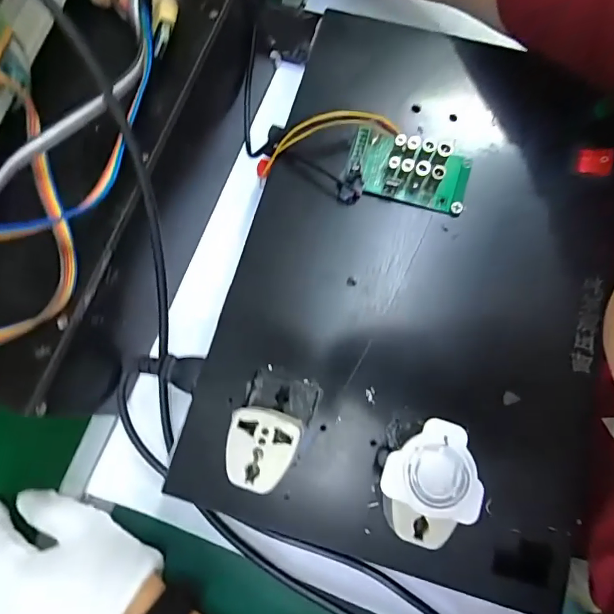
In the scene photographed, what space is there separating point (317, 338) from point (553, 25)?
41.2 centimetres

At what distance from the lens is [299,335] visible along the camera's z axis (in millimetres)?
595

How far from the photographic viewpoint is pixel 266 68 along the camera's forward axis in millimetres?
369

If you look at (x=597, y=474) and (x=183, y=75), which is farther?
(x=597, y=474)

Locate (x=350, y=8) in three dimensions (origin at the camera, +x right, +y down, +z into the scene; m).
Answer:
(0.038, -0.261, 0.391)

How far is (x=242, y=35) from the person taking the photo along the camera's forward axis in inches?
12.86

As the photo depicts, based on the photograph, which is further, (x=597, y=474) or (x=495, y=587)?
(x=597, y=474)

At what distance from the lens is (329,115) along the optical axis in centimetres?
27.4

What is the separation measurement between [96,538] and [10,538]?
49 millimetres

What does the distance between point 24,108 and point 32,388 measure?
0.147 m

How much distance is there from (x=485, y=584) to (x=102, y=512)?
0.773 feet

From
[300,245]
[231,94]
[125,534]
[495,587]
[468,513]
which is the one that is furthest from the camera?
[300,245]

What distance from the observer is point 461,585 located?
24.2 centimetres

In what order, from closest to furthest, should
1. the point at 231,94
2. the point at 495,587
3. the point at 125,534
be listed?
the point at 495,587
the point at 125,534
the point at 231,94

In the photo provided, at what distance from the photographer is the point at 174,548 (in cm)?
29.7

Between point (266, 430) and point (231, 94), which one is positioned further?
point (231, 94)

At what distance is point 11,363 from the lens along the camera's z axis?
226mm

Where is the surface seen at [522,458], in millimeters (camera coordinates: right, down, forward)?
(175, 123, 363)

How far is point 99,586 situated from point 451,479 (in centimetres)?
20.7

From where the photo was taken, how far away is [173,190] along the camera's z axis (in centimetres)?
32.1

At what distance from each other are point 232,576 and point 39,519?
0.130 metres

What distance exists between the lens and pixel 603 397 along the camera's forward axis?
272mm

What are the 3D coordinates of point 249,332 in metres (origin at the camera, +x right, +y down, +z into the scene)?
(-0.076, 0.034, 0.591)
